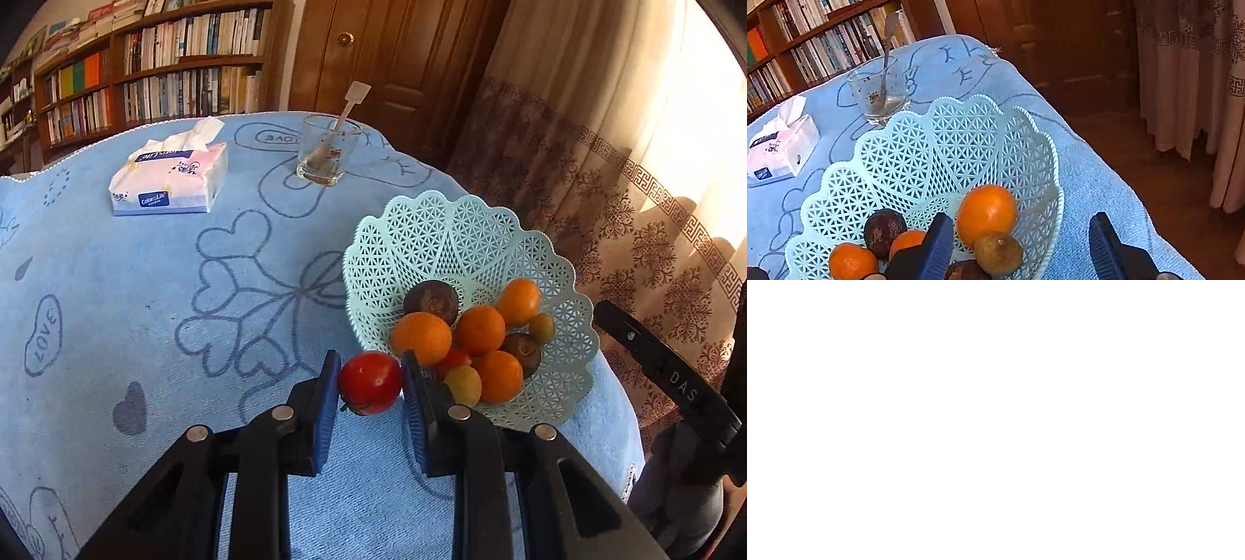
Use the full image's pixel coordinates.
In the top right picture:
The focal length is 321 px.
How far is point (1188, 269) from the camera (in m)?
0.149
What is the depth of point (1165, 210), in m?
0.971
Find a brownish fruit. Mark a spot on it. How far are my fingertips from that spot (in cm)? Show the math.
Where the fingertips would meet: at (1020, 228), depth ≈ 12.9 cm
Brownish fruit: at (998, 255), depth ≈ 16.7 cm
Forward = object depth - fingertip depth = 16.7 - 12.9 = 3.8 cm
Right of the fingertips ≈ -1.2 cm
Down from the fingertips ≈ 2.6 cm
Distance = sqrt(forward^2 + right^2 + down^2) = sqrt(3.8^2 + (-1.2)^2 + 2.6^2) = 4.8 cm
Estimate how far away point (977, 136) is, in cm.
25.2
